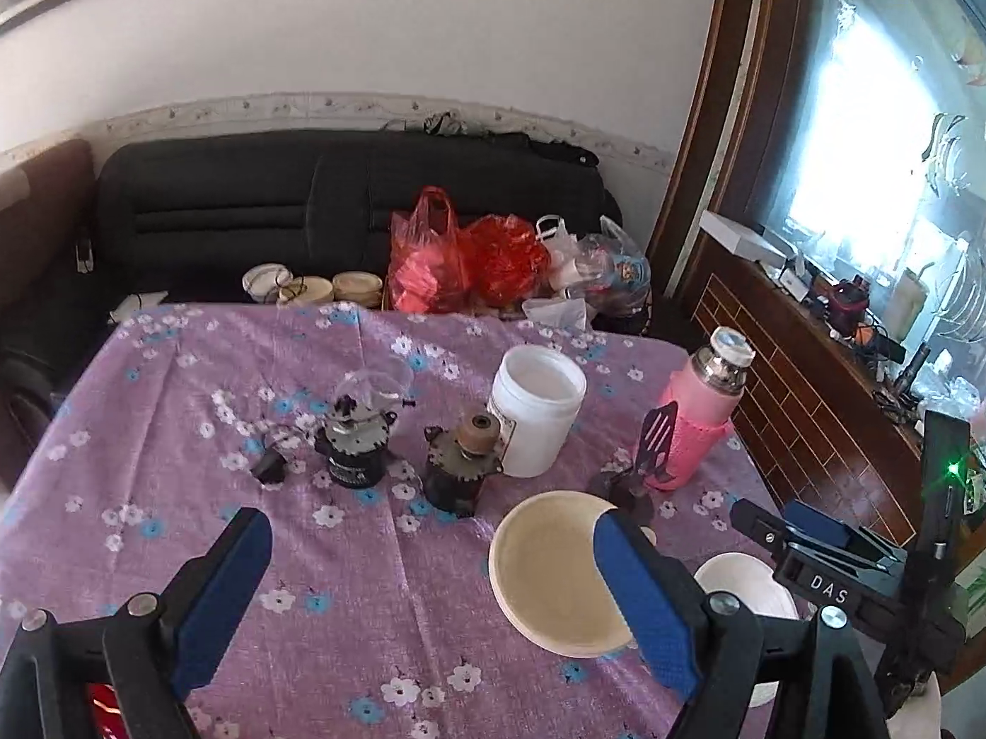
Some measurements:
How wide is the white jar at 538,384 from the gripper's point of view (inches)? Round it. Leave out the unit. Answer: 3
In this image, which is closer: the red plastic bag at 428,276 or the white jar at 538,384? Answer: white jar
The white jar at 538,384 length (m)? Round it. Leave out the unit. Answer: 0.13
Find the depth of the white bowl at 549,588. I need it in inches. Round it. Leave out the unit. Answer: 13
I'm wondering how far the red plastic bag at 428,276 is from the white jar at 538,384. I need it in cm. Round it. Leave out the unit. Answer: 73
